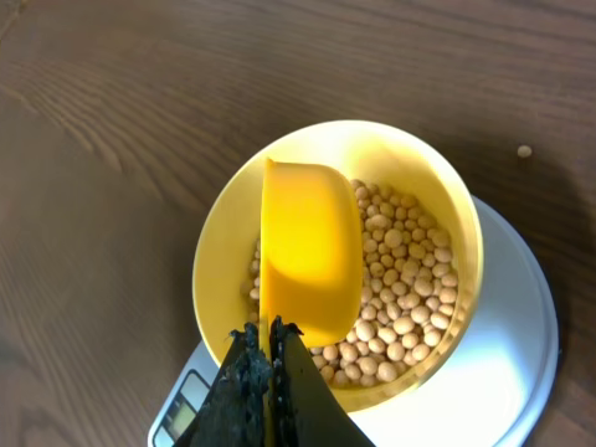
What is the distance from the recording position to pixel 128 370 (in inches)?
11.13

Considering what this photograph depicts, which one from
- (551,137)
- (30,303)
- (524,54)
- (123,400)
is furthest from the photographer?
(30,303)

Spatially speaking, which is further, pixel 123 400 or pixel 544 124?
pixel 123 400

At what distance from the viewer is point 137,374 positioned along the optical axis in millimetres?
278

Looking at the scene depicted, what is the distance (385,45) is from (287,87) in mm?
76

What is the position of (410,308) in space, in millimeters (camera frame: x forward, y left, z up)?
(172, -46, -35)

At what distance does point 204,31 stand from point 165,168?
0.150m

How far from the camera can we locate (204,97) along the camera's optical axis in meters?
0.351

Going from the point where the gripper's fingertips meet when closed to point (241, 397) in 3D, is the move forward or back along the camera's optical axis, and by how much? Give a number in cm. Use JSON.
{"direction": "back", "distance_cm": 2.9}

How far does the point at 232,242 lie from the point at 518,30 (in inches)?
8.25

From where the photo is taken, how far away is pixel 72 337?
31.8cm

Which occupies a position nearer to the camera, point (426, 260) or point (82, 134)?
point (426, 260)

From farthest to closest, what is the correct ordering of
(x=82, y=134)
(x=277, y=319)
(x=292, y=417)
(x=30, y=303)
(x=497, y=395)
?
(x=82, y=134), (x=30, y=303), (x=497, y=395), (x=277, y=319), (x=292, y=417)

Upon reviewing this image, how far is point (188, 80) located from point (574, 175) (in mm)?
308

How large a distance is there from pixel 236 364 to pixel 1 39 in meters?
0.822

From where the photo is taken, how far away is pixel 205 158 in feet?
1.059

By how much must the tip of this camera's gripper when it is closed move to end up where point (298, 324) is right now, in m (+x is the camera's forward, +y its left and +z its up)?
(0.017, -0.010, 0.006)

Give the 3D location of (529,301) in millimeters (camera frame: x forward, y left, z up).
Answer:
(166, -89, -30)

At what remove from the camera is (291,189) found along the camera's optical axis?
0.119m

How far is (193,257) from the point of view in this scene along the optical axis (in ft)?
0.961

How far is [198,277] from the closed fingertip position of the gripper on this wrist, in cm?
9.5

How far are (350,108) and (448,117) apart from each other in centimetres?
6.4

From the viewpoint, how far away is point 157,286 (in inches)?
11.76

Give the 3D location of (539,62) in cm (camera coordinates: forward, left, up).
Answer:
(23.8, -13.4, 9.0)

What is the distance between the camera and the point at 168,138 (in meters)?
0.352

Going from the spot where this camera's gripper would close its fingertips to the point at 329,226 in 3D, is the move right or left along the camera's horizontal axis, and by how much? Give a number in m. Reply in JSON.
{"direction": "right", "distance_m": 0.019}

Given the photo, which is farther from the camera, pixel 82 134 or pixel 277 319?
pixel 82 134
